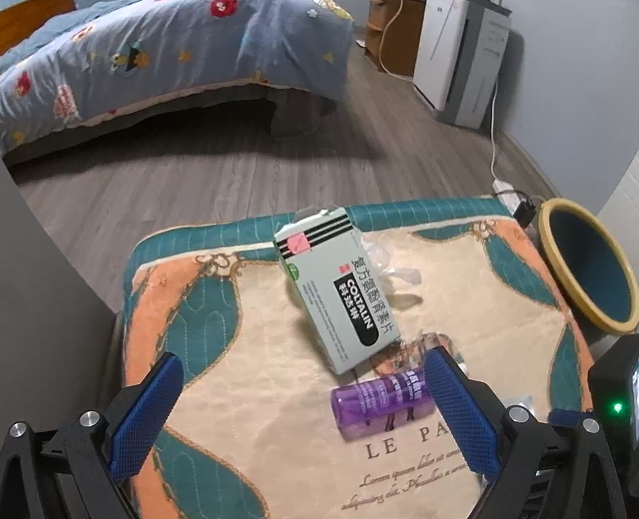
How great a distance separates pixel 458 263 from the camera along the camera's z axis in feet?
1.08

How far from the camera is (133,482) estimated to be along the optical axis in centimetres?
16.5

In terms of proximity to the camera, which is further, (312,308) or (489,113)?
(489,113)

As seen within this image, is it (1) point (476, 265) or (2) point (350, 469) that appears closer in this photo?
(2) point (350, 469)

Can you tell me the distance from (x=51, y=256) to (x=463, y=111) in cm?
139.3

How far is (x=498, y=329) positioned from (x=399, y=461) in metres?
0.17

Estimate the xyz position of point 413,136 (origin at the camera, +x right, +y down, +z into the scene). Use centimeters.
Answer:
(34.7, -45.0, 99.6)

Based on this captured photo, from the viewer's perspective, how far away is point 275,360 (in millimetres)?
254

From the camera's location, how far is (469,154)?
0.97 meters

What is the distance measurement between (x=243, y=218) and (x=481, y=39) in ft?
3.63

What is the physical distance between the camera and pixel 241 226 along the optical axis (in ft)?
1.08

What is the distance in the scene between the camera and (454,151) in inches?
37.98

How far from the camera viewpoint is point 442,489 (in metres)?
0.18

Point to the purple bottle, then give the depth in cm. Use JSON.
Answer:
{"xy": [378, 404], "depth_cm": 20.8}

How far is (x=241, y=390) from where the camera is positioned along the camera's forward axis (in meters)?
0.23

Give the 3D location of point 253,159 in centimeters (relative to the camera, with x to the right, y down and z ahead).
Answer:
(-19.0, -29.1, 82.6)

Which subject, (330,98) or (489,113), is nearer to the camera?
(330,98)

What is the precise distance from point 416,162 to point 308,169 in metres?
0.35
